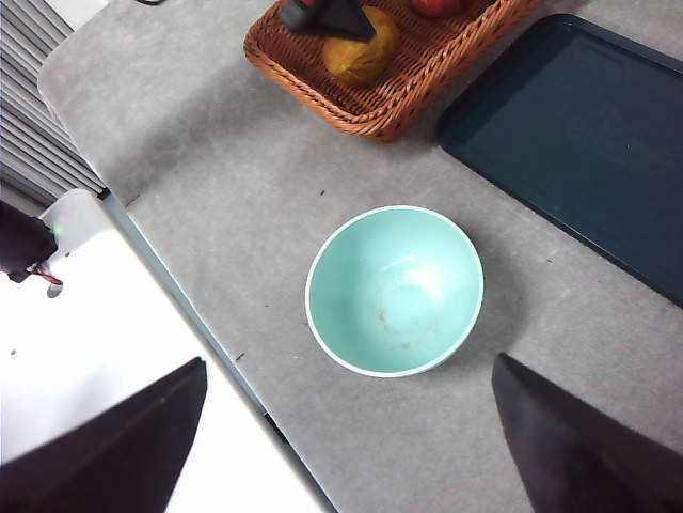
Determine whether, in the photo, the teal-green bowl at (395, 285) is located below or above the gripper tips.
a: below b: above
b
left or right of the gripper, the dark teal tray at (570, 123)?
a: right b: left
a
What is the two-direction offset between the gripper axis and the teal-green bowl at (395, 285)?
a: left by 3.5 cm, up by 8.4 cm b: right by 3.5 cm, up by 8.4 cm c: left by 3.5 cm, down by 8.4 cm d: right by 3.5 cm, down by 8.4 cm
d
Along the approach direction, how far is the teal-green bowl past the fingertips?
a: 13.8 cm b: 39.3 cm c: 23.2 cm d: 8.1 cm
c
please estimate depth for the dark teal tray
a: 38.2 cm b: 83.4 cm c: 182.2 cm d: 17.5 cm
a
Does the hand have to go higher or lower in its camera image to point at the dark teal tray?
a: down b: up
b
